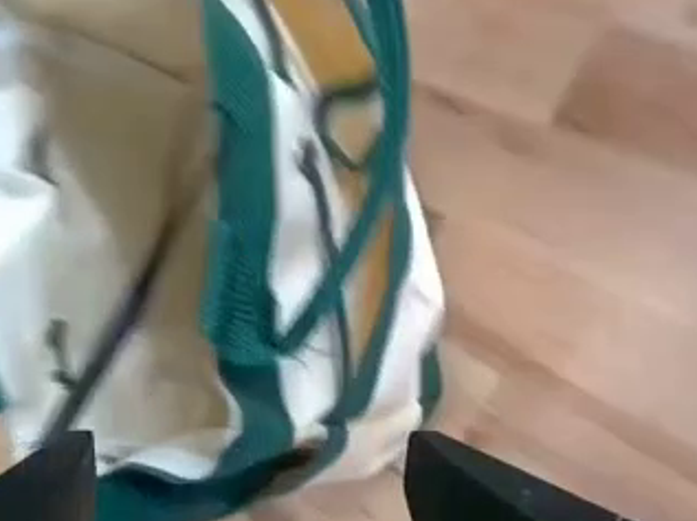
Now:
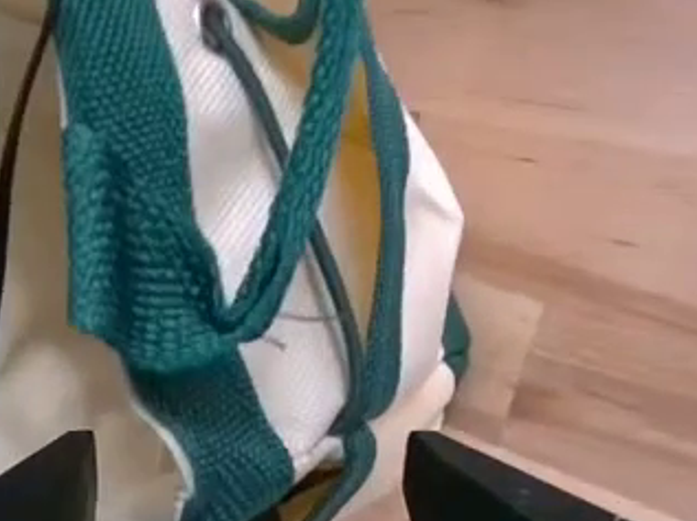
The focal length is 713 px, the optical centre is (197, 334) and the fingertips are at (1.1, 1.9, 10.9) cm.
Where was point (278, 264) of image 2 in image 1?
[314, 315]
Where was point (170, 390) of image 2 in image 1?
[238, 375]
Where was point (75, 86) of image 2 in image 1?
[224, 197]
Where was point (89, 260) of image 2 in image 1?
[212, 296]
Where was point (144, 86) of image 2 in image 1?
[259, 196]
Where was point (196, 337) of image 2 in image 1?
[258, 349]
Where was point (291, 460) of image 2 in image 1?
[294, 432]
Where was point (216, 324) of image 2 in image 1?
[272, 344]
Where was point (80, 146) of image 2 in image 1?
[219, 232]
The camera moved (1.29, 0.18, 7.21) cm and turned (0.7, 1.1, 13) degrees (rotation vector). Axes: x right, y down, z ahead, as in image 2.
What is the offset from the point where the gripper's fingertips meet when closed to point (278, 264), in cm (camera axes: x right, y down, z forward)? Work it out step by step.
Match in image 1: (314, 315)
Lens distortion: small
Corrected for the turn = (314, 315) rotated by (-0.7, -1.1, -13) degrees = (294, 299)
Shift in y = 299 - 264 = 35 px
Pixels from centre = 299 - 334 = -35 px
Depth = (focal length * move down - pixels from centre * move ahead) / shift = (713 * 0.18 - (-35) * 7.21) / 35 = (128.34 - (-252.35)) / 35 = 380.69 / 35 = 10.9 cm
Right of the camera = (x - centre x) * depth / focal length = (278 - 197) * 10.9 / 713 = 1.2 cm
Down from the camera = (y - centre y) * depth / focal length = (264 - 334) * 10.9 / 713 = -1.1 cm
Offset = (right, down, depth) - fingertips = (1.2, -1.1, 10.9) - (1.1, 1.9, 10.9) = (0.1, -3.0, 0.0) cm
Would the fingertips close on that exact spot? no
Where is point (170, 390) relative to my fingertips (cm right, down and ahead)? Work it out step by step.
Match in image 1: (238, 375)
Lens distortion: small
Corrected for the turn = (238, 375) rotated by (-0.7, -1.1, -13) degrees = (234, 375)
Shift in x = 234 - 170 = 64 px
Pixels from centre = 234 - 197 = 37 px
Depth = (focal length * move right - pixels from centre * move ahead) / shift = (713 * 1.29 - 37 * 7.21) / 64 = (919.77 - 266.77) / 64 = 653 / 64 = 10.2 cm
Right of the camera = (x - centre x) * depth / focal length = (170 - 197) * 10.2 / 713 = -0.4 cm
Down from the camera = (y - centre y) * depth / focal length = (390 - 334) * 10.2 / 713 = 0.8 cm
Offset = (right, down, depth) - fingertips = (-0.4, 0.8, 10.2) - (1.1, 1.9, 10.9) = (-1.5, -1.1, -0.7) cm
Would the fingertips close on that exact spot? maybe
